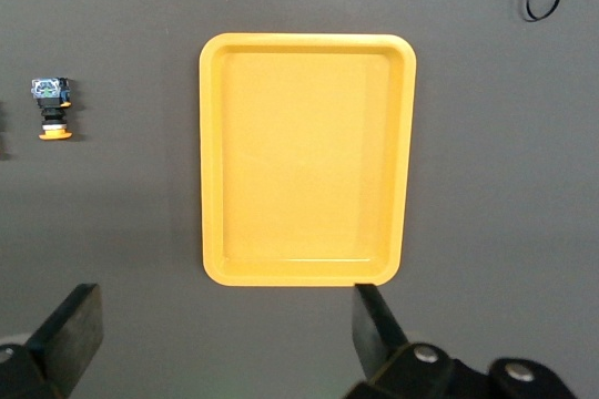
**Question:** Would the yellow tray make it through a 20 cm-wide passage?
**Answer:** no

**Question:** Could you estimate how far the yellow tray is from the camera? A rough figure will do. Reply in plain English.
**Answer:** The picture puts the yellow tray at a depth of 56 cm.

